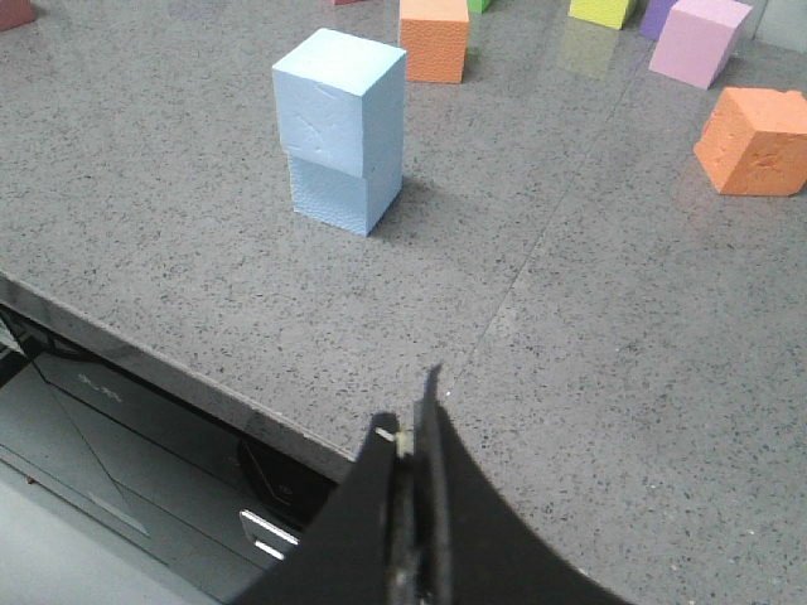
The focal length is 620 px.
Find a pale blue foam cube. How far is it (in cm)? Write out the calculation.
Pixel: (341, 85)
Edges: (335, 170), (340, 34)
Size in the image = √((340 − 335)² + (170 − 34)²) = 136 px
Actual size ≈ 8.3 cm
Depth = focal length × actual size / size in the image = 620 × 8.3 / 136 = 37.8 cm
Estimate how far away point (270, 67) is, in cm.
58.9
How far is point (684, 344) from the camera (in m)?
0.389
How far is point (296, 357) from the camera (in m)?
0.369
